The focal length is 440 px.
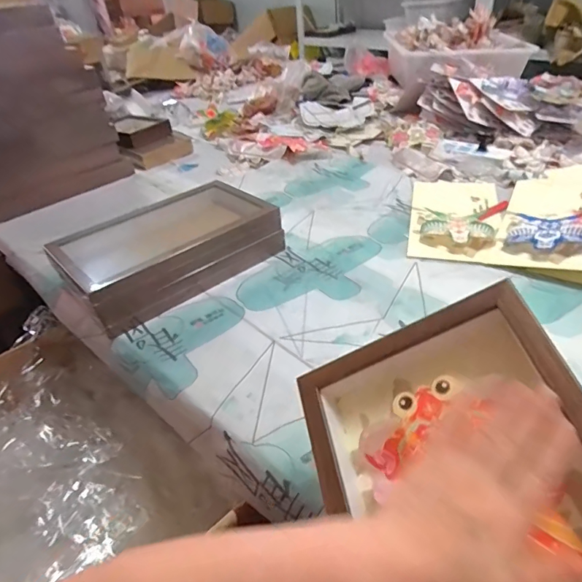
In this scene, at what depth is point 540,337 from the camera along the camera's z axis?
0.308 meters

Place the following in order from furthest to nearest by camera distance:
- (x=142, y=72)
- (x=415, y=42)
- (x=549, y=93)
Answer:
(x=142, y=72) → (x=415, y=42) → (x=549, y=93)

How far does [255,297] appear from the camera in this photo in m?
0.721

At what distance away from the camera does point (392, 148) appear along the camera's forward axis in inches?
47.54

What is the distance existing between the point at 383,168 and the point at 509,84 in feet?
1.473

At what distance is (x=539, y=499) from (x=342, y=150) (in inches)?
43.91

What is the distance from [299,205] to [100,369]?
533mm

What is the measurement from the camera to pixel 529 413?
286 mm

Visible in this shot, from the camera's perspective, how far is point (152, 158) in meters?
1.267

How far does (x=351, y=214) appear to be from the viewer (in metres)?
0.937

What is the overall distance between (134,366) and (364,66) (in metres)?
1.668

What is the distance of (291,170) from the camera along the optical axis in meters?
1.166

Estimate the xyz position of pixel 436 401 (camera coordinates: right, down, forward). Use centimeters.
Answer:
(11.5, 8.7, 34.3)

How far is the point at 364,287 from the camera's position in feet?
2.369

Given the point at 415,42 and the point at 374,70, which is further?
the point at 374,70

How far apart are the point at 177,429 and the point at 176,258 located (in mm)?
257

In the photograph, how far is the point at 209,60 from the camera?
2187mm

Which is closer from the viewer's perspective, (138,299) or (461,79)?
(138,299)

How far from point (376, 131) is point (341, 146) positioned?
17.5 cm

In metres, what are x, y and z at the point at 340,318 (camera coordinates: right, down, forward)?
(0.075, 0.042, 0.661)

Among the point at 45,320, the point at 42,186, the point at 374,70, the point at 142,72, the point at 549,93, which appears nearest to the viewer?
the point at 45,320

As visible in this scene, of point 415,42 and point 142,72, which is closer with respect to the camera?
point 415,42

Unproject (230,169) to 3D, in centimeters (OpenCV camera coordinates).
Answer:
(-16.6, -33.5, 120.4)
